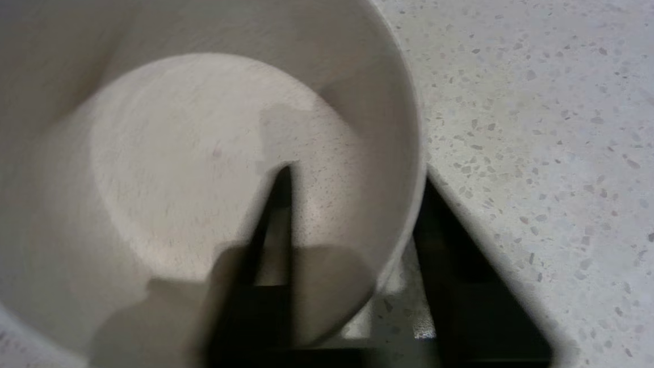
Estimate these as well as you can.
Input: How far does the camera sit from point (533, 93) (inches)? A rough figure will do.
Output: 7 in
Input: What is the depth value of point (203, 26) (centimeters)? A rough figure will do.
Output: 14 cm
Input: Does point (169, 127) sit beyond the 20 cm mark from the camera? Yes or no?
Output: No
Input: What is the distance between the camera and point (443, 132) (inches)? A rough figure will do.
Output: 7 in
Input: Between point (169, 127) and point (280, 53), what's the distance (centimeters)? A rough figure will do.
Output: 5 cm
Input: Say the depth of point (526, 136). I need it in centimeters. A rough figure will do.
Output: 17 cm
